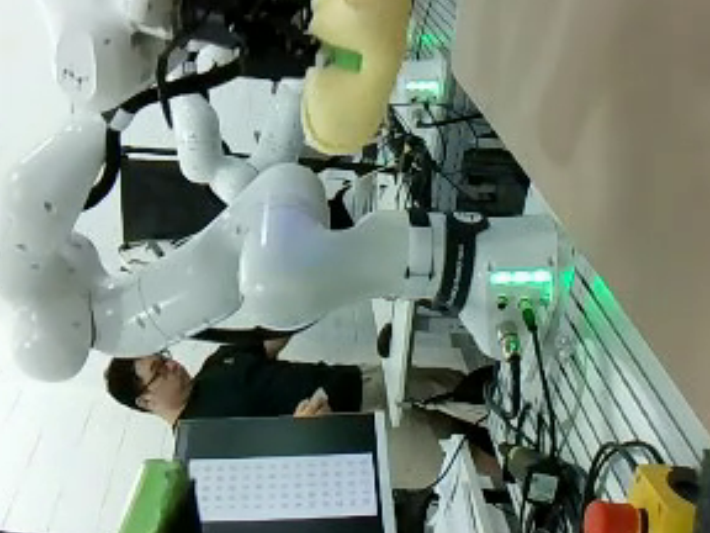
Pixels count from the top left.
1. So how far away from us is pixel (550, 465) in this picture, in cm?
100.0
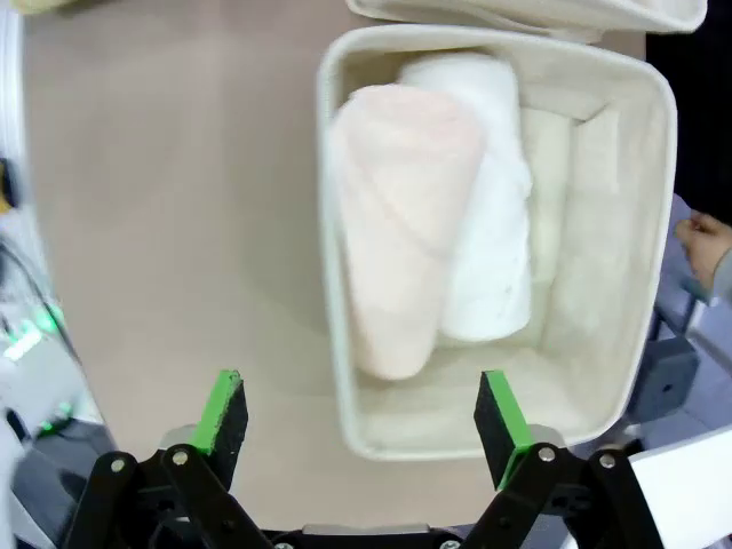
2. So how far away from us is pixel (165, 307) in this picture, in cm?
36.6
